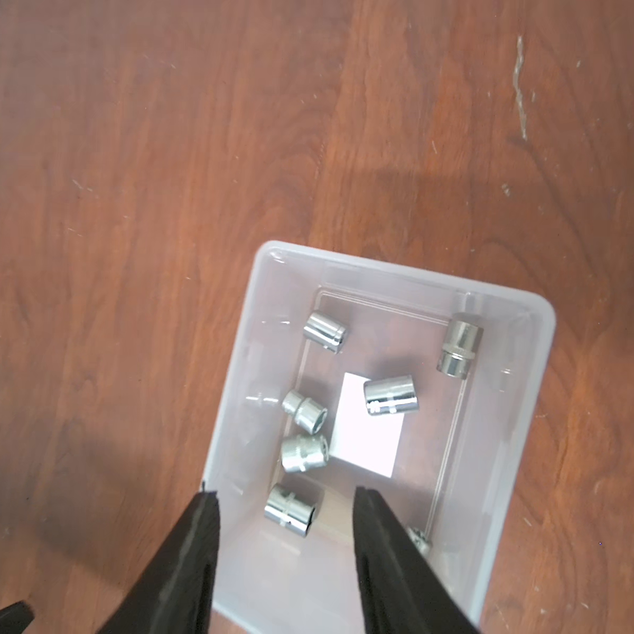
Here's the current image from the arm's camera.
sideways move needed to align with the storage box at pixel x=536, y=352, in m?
0.081 meters to the right, approximately.
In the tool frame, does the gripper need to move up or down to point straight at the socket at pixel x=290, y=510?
It's down in the gripper's frame.
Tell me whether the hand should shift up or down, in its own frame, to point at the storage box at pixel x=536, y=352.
Move up.
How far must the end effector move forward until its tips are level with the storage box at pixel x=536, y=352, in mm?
About 38 millimeters.
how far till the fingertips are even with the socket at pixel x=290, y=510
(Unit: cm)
About 6.7 centimeters.
